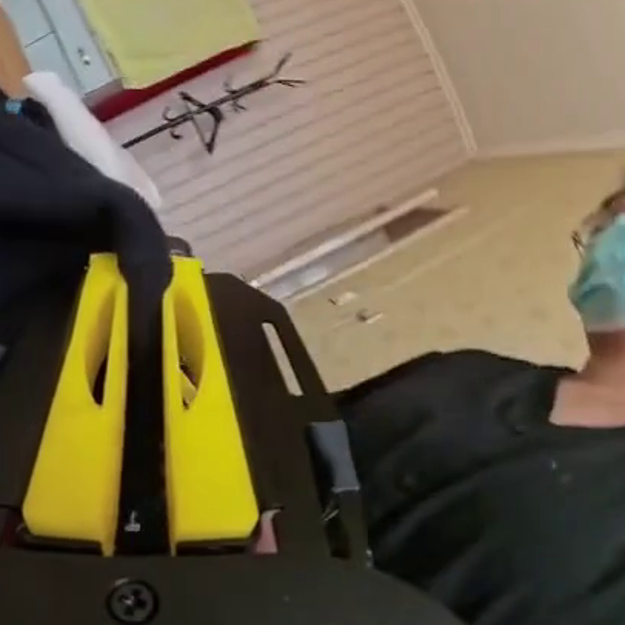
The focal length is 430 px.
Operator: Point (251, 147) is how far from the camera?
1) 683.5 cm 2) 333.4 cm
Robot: 2) 333.4 cm
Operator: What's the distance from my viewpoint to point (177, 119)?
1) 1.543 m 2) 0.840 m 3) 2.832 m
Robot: 3) 2.832 m
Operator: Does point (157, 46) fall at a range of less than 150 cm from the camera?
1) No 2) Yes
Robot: 1) No
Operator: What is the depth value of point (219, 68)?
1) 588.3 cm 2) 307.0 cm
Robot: 2) 307.0 cm
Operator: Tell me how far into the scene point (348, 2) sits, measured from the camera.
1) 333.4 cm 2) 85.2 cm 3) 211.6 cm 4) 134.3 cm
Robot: 1) 333.4 cm
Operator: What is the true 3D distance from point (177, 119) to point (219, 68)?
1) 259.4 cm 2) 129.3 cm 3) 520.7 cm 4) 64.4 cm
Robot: 4) 64.4 cm
